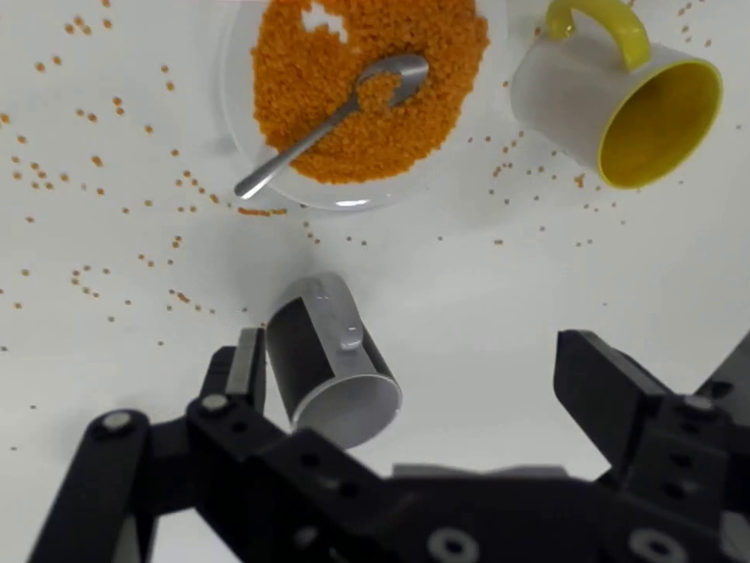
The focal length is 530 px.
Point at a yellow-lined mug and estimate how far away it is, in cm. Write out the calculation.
Position in the image: (580, 97)
Edge pixels: (536, 40), (695, 149)
Size in the image = √((695 − 536)² + (149 − 40)²) = 193 px
Physical size ≈ 12.2 cm
Depth = focal length × physical size / size in the image = 530 × 12.2 / 193 = 33.5 cm
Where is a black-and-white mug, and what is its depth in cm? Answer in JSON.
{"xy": [319, 353], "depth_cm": 39.0}
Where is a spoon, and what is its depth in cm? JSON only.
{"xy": [337, 120], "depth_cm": 34.5}
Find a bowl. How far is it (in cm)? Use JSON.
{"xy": [237, 85], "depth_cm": 32.0}
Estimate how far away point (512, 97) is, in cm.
38.6
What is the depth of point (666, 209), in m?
0.512
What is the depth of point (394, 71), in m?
0.336
